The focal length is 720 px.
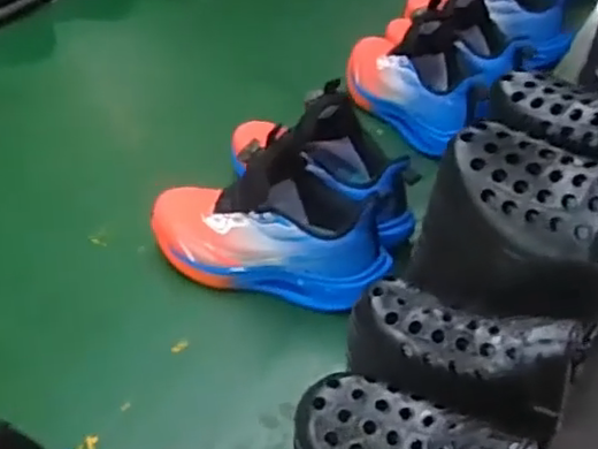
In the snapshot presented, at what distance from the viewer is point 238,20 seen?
52.73 inches

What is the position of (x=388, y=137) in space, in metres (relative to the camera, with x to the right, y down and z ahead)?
(0.123, -0.115, 0.977)

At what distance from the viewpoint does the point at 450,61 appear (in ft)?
3.120

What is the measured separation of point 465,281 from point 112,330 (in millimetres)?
366

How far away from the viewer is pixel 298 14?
1.358 metres

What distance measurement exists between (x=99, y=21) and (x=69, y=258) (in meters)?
0.637

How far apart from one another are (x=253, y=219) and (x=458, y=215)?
0.242 metres

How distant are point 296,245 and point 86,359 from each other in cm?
22.2

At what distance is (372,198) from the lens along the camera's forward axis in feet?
2.240

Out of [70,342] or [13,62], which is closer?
[70,342]

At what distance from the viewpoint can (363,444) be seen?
0.407m

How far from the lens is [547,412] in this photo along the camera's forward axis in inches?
16.37

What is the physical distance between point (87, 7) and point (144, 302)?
2.539 feet

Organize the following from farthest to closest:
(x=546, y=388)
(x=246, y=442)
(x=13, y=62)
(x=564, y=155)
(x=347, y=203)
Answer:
(x=13, y=62) → (x=347, y=203) → (x=246, y=442) → (x=564, y=155) → (x=546, y=388)

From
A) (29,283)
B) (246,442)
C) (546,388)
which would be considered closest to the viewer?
(546,388)

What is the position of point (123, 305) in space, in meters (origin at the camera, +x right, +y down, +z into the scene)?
(-0.173, 0.083, 0.740)

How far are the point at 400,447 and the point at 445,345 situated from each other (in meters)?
0.070

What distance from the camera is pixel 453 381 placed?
429 millimetres

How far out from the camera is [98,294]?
0.754 m

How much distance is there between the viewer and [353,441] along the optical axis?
1.343 feet

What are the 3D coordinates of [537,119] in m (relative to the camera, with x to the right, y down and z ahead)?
(0.186, -0.081, 0.550)

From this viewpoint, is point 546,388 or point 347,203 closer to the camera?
point 546,388

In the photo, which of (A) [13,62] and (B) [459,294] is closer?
(B) [459,294]
